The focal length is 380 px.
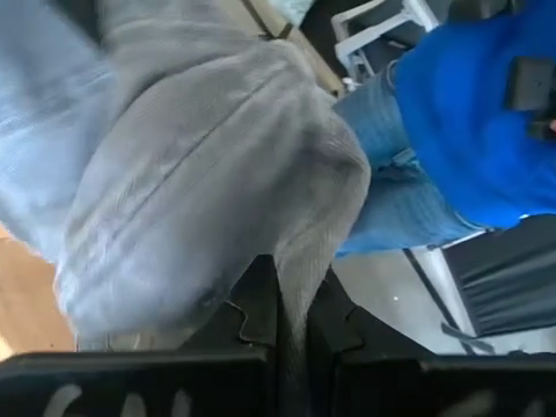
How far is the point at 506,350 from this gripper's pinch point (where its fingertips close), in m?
2.72

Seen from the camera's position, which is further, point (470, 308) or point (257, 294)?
point (470, 308)

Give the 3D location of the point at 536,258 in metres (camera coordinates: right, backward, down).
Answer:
(1.313, -1.987, 0.258)

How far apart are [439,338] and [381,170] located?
1.46 m

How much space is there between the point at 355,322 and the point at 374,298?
73.87 inches

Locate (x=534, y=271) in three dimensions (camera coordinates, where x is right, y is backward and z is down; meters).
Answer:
(1.308, -1.995, 0.324)

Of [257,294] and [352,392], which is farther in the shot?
[257,294]

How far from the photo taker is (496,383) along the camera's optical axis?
0.04 metres

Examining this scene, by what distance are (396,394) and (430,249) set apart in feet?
8.15

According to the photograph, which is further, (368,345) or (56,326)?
(56,326)

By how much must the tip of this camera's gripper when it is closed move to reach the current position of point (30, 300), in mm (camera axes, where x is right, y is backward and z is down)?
(-190, -159, 50)

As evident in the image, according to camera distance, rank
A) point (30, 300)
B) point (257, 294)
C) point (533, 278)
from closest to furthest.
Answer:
1. point (257, 294)
2. point (30, 300)
3. point (533, 278)

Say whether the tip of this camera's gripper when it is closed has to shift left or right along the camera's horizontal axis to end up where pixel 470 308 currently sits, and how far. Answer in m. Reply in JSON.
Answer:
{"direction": "right", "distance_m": 1.117}

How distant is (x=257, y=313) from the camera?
0.07 m

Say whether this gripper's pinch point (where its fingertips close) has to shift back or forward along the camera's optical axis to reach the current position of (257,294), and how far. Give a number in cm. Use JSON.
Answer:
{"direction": "back", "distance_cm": 3.1}

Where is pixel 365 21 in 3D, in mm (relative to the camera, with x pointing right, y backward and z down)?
(368, -1621, -795)

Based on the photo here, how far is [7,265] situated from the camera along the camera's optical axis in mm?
268

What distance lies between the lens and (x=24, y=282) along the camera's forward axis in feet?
0.89

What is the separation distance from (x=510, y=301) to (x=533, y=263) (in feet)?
0.81

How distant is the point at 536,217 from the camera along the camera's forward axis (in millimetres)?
1976

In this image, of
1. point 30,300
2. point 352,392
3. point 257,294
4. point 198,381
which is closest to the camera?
point 198,381

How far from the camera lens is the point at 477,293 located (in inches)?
87.11

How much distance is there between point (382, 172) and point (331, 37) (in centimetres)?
154.7

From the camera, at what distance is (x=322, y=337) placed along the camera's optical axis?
0.220ft

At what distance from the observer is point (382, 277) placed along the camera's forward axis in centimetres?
195.4

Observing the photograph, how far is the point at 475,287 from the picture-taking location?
2223 millimetres
